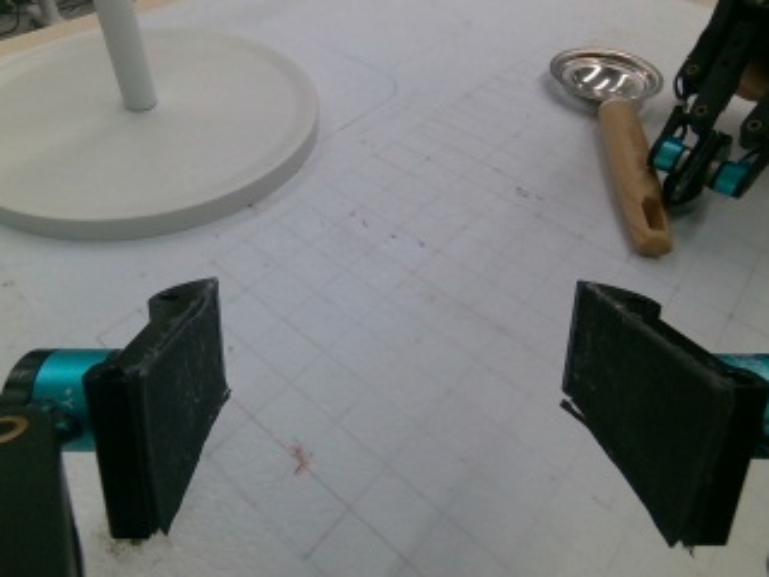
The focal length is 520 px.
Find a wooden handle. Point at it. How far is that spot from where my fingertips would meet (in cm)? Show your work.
Where the fingertips would meet: at (388, 322), depth ≈ 11.4 cm
Wooden handle: at (638, 188), depth ≈ 26.7 cm
Forward = object depth − fingertip depth = 26.7 − 11.4 = 15.3 cm
Right of the fingertips ≈ 14.2 cm
Down from the fingertips ≈ -5.9 cm
Straight-line distance = √(forward² + right² + down²) = √(15.3² + 14.2² + (-5.9)²) = 21.7 cm
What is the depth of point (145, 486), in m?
0.072
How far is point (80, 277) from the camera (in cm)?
23.0
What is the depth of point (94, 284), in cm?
22.8
